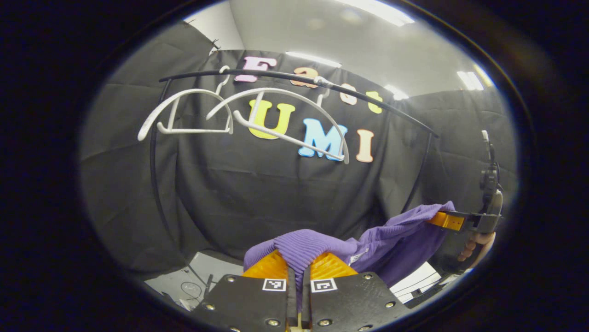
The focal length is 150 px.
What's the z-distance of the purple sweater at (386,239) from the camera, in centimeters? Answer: about 17.4 cm
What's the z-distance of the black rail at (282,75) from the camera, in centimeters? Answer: about 27.7 cm
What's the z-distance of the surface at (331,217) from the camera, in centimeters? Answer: about 111.5 cm
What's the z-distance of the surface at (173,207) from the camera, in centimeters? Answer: about 68.8 cm
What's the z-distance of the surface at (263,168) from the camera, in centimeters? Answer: about 95.5 cm
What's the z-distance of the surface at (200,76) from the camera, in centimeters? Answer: about 73.2 cm
